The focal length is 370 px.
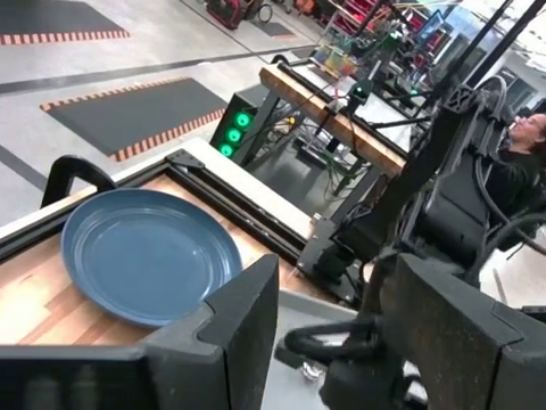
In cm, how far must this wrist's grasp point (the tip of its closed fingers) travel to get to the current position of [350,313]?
58.2

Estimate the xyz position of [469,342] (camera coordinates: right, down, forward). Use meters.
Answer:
(0.037, 0.026, 0.065)

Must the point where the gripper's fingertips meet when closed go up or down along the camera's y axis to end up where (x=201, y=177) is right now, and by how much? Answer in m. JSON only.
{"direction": "up", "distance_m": 0.076}

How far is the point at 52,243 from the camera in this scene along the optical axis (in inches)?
20.03

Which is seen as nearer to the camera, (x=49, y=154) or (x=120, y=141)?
(x=49, y=154)

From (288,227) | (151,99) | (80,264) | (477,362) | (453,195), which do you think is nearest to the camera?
(477,362)

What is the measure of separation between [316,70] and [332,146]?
3.351 ft

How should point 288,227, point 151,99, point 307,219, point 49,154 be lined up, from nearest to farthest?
1. point 288,227
2. point 307,219
3. point 49,154
4. point 151,99

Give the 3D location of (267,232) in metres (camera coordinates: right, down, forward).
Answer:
(-0.008, 0.055, 0.727)

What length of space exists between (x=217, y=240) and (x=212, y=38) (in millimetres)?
4456

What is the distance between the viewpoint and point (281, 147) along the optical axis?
297.1 centimetres

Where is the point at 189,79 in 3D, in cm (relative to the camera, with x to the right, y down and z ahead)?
(-73.4, -111.8, 336.6)

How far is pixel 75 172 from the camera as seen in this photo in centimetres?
57.7

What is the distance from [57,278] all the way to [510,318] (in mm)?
520

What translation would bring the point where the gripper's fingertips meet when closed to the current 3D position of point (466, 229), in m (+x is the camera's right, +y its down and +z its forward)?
(0.158, 0.002, 0.216)

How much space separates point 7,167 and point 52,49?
1308mm

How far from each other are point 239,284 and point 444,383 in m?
0.049

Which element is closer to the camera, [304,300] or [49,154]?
[304,300]

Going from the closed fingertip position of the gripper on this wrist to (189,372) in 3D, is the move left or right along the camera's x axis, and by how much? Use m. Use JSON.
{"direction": "left", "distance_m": 0.031}

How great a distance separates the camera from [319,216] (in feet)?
2.786

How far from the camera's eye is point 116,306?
47.6 centimetres

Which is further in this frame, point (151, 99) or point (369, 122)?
point (151, 99)

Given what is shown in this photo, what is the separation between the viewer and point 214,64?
12.903ft

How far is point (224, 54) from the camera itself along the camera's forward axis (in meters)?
4.346

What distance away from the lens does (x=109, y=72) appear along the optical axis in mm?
2770

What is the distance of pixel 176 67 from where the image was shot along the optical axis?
3.391 metres
